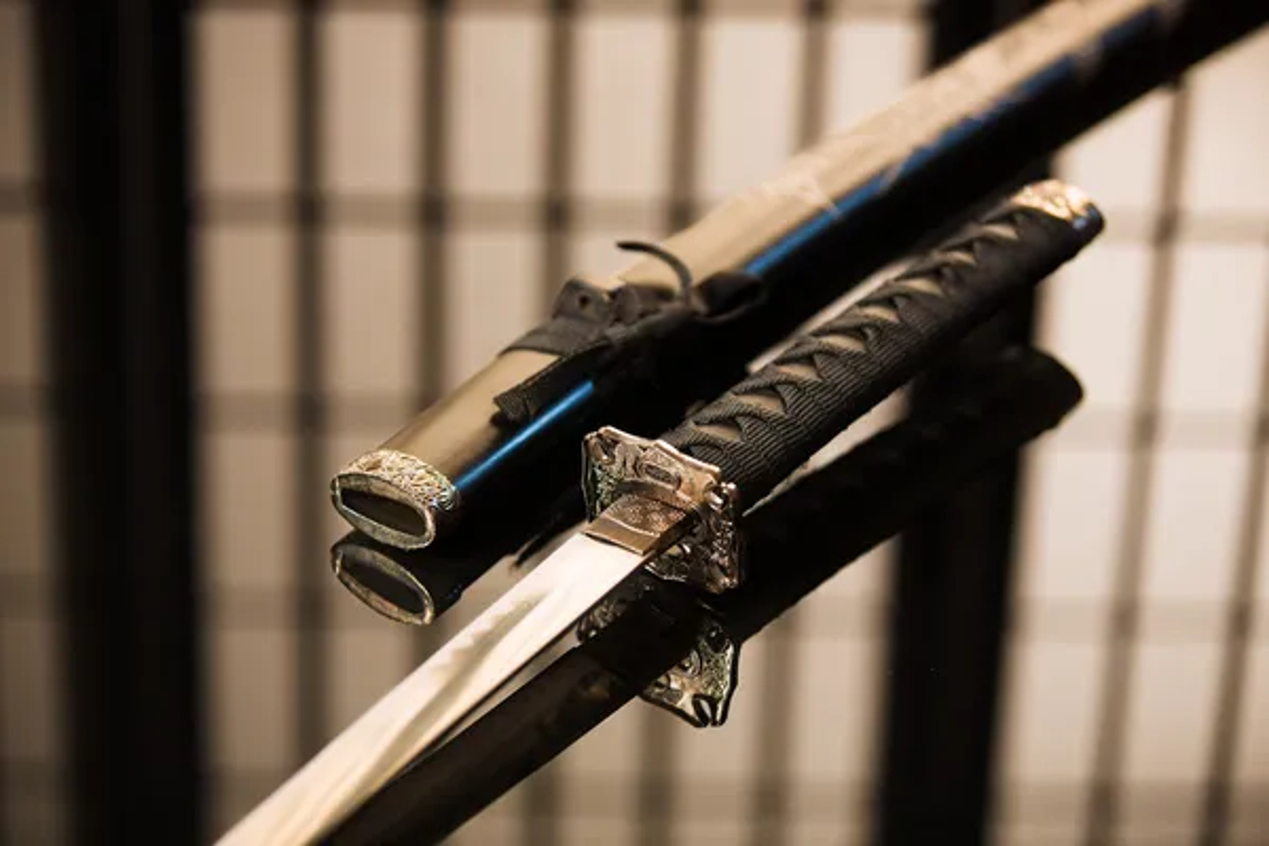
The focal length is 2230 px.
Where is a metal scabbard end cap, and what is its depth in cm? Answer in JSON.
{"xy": [394, 498], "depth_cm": 84.2}
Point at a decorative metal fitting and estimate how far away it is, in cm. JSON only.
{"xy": [675, 491], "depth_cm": 78.1}
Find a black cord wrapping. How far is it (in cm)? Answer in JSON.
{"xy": [872, 347], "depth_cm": 87.5}
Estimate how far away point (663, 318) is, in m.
0.899
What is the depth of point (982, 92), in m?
1.014
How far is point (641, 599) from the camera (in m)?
0.841
